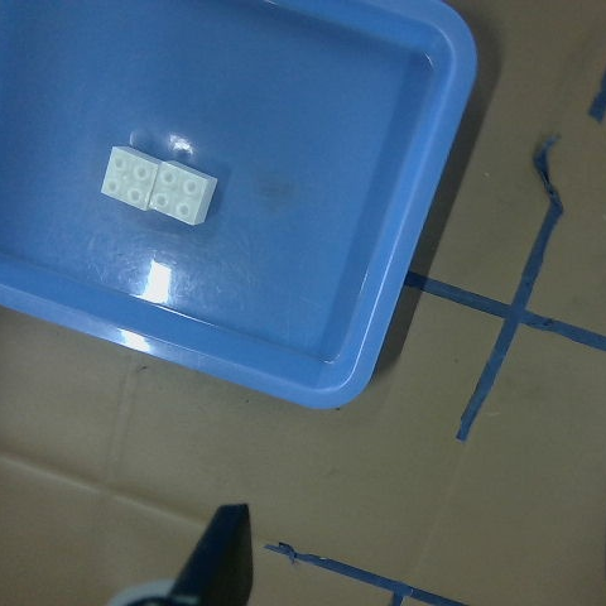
For alignment with the block at 131,171, how much vertical motion in the tool frame does the gripper need?
A. up: 123 millimetres B. down: 123 millimetres

A

Does the end effector have to travel left to line up with the block at 131,171?
A. Yes B. No

A

Project the fingertip-to-block at 131,171 vector onto the approach axis: how long is it?
A. 231 millimetres B. 720 millimetres C. 408 millimetres

A

